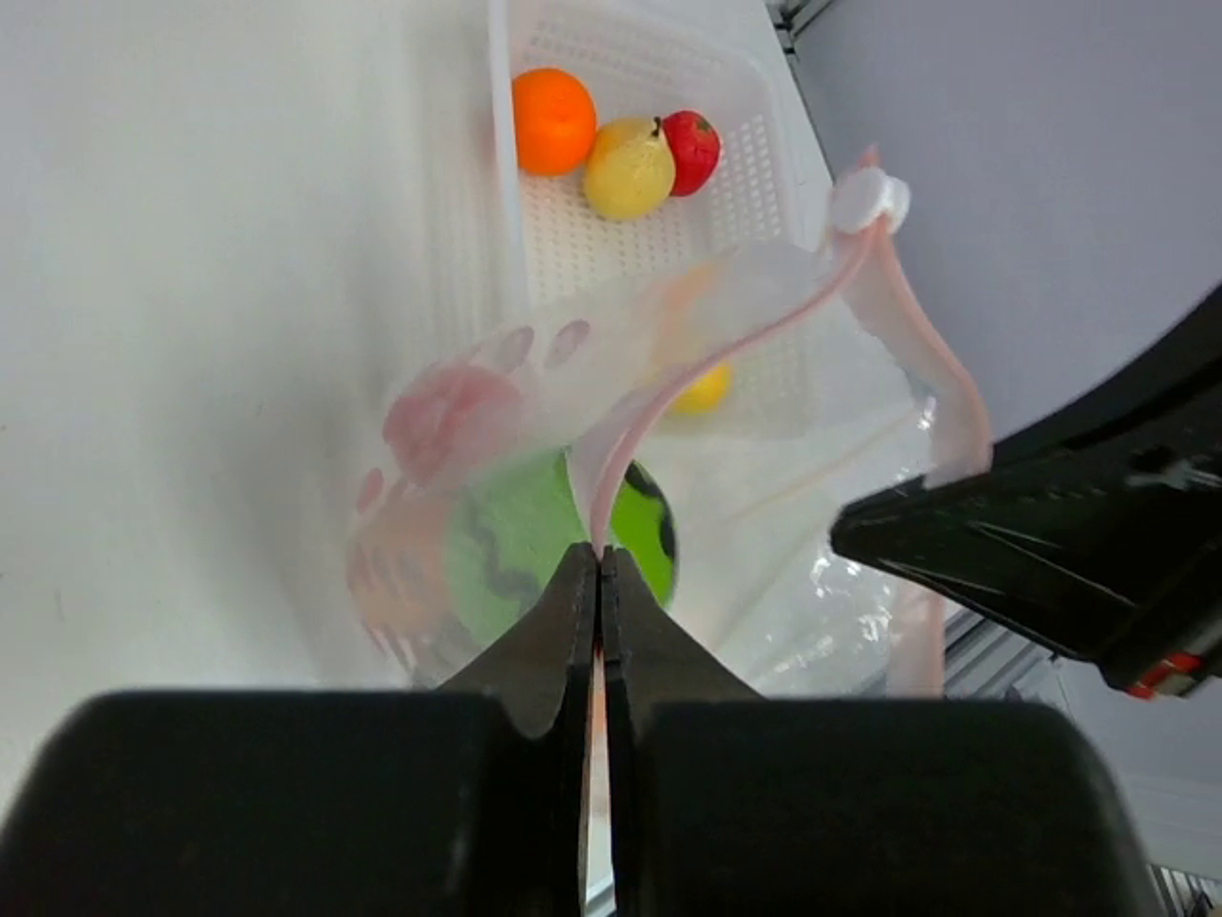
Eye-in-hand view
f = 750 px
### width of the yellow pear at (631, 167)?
approx. 6.9 centimeters

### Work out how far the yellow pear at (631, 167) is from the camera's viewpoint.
approx. 56.8 centimeters

